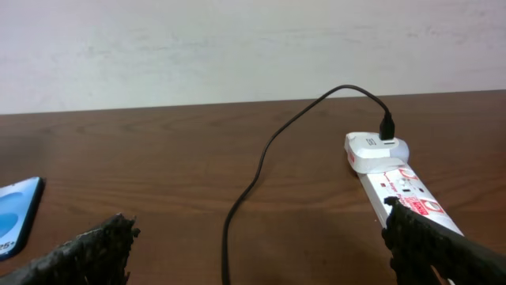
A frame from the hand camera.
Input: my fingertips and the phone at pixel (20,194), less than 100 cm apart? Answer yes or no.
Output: yes
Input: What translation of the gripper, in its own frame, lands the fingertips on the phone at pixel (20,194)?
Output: left: 34.2 cm / down: 15.6 cm / forward: 23.5 cm
